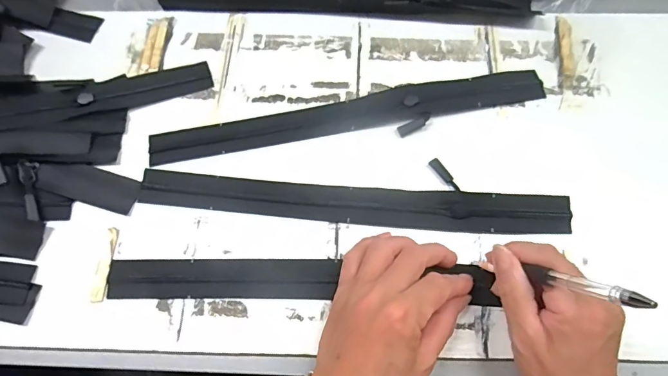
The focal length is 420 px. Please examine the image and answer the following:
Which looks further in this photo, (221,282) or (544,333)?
(221,282)

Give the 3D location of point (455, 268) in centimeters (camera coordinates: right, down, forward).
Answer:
(9.3, 6.2, 32.5)

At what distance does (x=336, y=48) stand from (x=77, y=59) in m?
0.246

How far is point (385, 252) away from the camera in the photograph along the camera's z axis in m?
0.302

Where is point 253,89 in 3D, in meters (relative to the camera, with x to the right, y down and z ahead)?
(-0.074, -0.091, 0.391)

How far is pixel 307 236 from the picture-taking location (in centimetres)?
34.5

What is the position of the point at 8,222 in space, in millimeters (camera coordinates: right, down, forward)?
(-263, 28, 342)

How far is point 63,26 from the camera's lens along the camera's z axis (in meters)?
0.416

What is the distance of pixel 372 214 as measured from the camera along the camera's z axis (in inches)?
13.71

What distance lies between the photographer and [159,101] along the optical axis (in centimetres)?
38.8

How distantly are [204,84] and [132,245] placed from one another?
0.515 ft

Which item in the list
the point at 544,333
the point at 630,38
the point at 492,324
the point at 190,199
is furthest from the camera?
the point at 630,38

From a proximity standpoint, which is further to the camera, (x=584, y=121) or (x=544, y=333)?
(x=584, y=121)

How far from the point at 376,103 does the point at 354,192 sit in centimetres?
8.6

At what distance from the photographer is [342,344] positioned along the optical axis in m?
0.279

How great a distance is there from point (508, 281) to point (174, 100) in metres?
0.317

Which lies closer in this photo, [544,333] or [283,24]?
[544,333]

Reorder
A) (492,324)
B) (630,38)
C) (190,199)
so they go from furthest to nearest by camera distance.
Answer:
(630,38)
(190,199)
(492,324)

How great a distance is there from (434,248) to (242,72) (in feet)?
0.781

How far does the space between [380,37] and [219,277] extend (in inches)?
10.48

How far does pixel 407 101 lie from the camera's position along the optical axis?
1.228 feet

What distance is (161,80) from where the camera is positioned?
395 millimetres

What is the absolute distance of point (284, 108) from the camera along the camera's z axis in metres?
0.386
